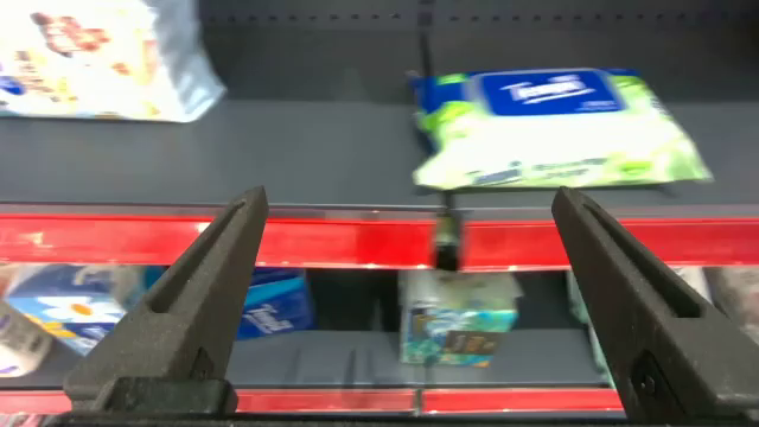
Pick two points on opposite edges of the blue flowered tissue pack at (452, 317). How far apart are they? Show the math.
Actual size ~ 14.0 cm
Opposite edges: (402, 316), (515, 320)
Size in the image = sqrt((515 - 402)**2 + (320 - 316)**2) = 113 px
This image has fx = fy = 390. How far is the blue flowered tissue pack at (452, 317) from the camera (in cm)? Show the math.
Depth = focal length * actual size / size in the image = 390 * 14.0 / 113 = 48.3 cm
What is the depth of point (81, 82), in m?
0.319
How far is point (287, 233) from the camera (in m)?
0.286
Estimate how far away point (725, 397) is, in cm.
6.4
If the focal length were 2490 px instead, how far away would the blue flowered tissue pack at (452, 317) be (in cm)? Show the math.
Depth = focal length * actual size / size in the image = 2490 * 14.0 / 113 = 308.5 cm
